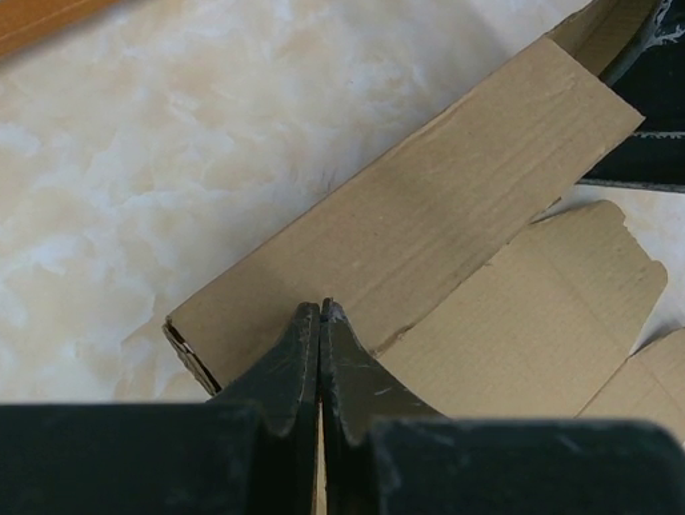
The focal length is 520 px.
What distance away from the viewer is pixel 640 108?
8.42 inches

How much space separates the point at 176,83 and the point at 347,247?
0.152m

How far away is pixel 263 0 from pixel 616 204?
0.227 m

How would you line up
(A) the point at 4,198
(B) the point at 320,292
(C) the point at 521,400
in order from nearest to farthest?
(B) the point at 320,292 → (A) the point at 4,198 → (C) the point at 521,400

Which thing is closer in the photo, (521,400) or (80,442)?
(80,442)

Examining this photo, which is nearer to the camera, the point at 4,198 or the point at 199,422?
the point at 199,422

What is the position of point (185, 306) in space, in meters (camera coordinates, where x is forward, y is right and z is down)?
(0.146, -0.045, 0.014)

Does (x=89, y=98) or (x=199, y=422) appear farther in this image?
(x=89, y=98)

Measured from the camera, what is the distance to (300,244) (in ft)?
0.516

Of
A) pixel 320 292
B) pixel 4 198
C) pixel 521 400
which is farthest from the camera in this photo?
pixel 521 400

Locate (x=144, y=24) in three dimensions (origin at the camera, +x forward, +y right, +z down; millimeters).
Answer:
(256, -101, -118)

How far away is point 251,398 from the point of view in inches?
3.19

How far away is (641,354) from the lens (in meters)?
0.286

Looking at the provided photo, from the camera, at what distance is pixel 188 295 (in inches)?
9.33

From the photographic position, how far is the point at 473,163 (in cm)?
17.6

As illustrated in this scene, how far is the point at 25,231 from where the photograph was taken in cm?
22.5

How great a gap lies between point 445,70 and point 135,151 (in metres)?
0.174

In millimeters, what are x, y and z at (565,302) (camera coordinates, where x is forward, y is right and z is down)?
(281, 118, 24)

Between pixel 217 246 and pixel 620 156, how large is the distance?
0.602 ft

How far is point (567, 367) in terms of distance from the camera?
273 millimetres

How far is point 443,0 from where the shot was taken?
0.303 meters

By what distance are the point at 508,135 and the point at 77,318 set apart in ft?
0.629
